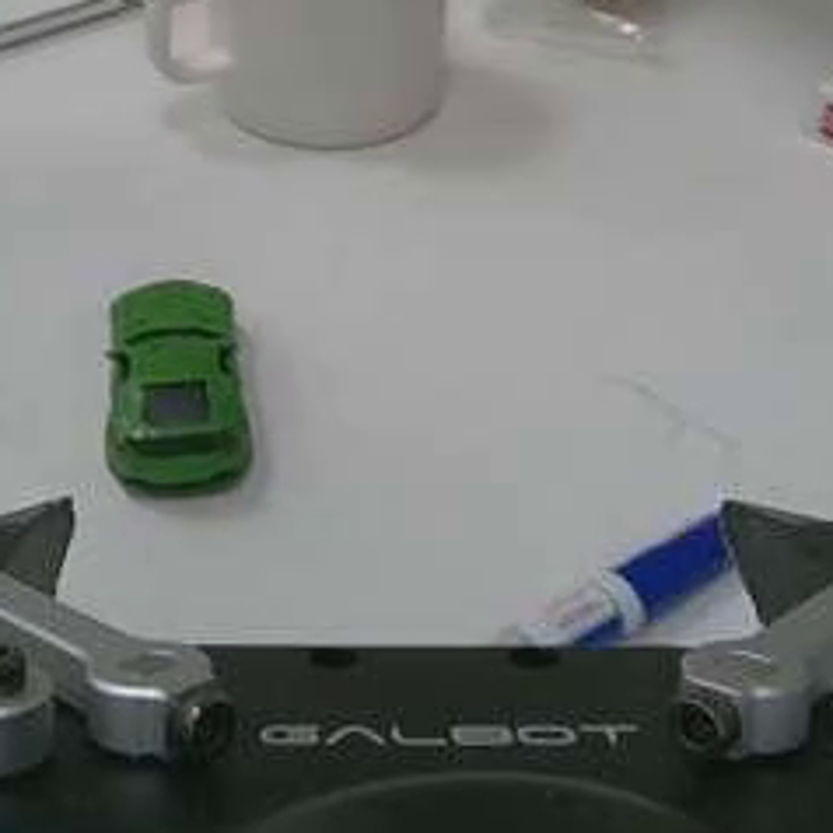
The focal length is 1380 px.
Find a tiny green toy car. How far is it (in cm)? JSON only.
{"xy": [176, 358], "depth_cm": 38.3}
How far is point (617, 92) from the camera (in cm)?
56.3
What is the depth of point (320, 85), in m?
0.504
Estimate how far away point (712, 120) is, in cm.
54.6
